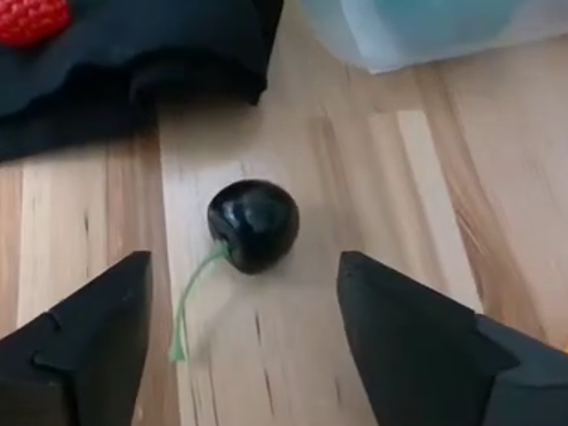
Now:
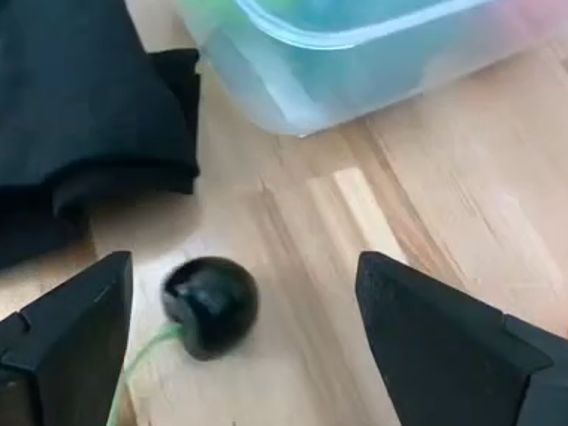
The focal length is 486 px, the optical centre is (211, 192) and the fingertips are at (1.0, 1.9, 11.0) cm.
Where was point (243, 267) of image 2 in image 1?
[288, 193]
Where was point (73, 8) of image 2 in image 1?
out of view
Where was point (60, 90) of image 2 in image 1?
out of view
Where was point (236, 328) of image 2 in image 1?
[278, 245]
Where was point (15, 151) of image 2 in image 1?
[102, 37]
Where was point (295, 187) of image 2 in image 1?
[356, 119]
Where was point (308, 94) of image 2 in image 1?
[385, 29]
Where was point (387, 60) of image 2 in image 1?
out of view
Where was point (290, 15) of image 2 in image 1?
out of view
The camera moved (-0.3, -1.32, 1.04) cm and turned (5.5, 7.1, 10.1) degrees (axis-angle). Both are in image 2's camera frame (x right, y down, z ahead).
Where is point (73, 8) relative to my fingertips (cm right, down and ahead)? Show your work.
Match in image 1: out of view, so can't triangulate
Estimated depth ≈ 16.1 cm
Right of the camera = (x − centre x) × depth / focal length = (73 − 211) × 16.1 / 486 = -4.6 cm
Down from the camera = (y − centre y) × depth / focal length = (8 − 192) × 16.1 / 486 = -6.1 cm
Offset = (right, down, depth) − fingertips = (-4.6, -6.1, 16.1) − (1.0, 1.9, 11.0) = (-5.6, -8.0, 5.1) cm
Between the fingers? no
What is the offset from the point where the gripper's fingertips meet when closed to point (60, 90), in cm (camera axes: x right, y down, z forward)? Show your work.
Match in image 1: out of view, so can't triangulate
Estimated depth ≈ 14.2 cm
Right of the camera = (x − centre x) × depth / focal length = (60 − 211) × 14.2 / 486 = -4.4 cm
Down from the camera = (y − centre y) × depth / focal length = (90 − 192) × 14.2 / 486 = -3.0 cm
Offset = (right, down, depth) − fingertips = (-4.4, -3.0, 14.2) − (1.0, 1.9, 11.0) = (-5.4, -4.9, 3.2) cm
Between the fingers? no
